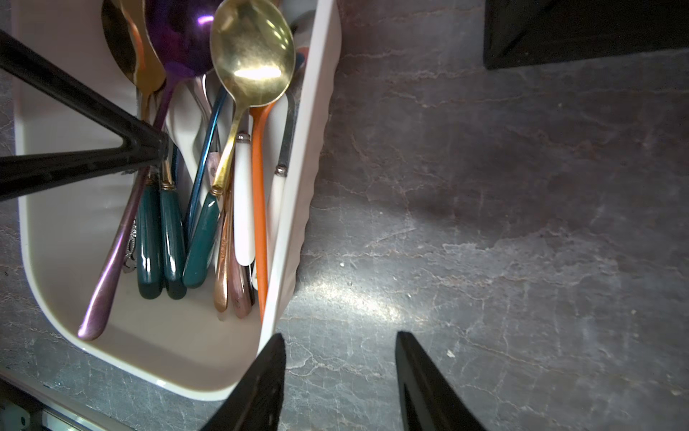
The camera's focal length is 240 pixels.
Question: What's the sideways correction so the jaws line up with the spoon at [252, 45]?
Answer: 0.052 m left

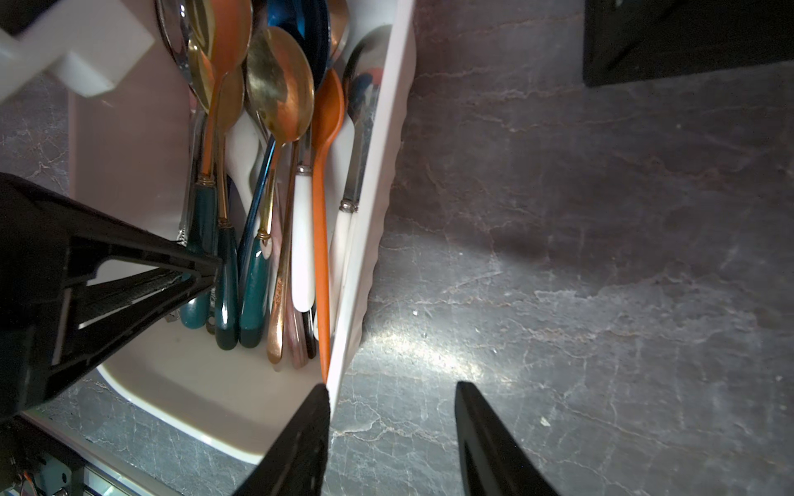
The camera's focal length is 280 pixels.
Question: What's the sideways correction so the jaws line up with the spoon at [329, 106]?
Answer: 0.037 m left

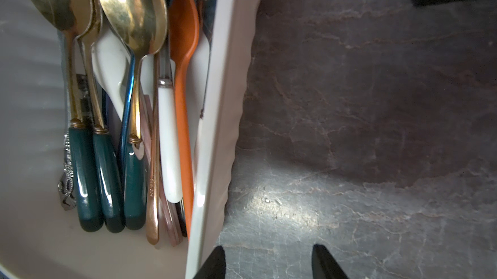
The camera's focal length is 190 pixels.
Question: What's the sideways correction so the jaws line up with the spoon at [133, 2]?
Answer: 0.074 m left

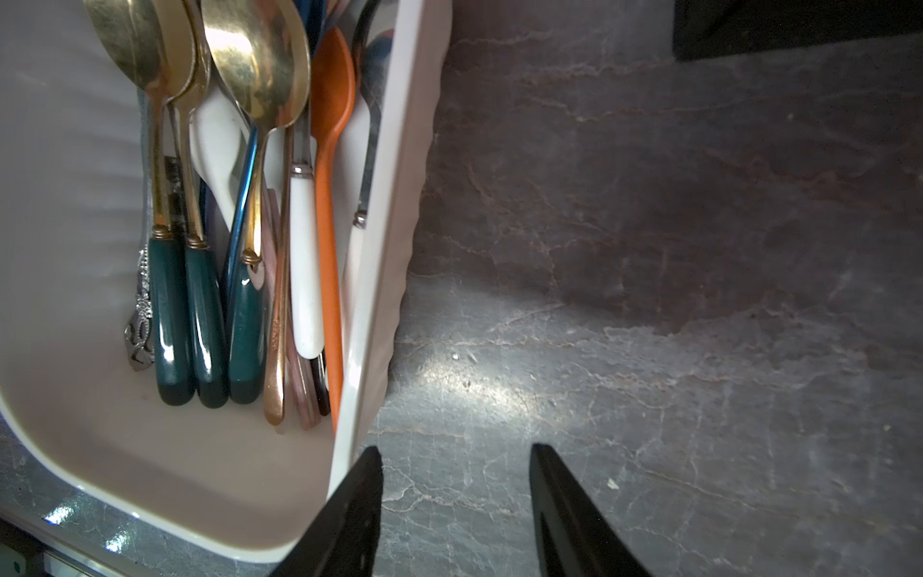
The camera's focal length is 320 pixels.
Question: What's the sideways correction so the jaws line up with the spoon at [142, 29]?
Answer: 0.122 m left

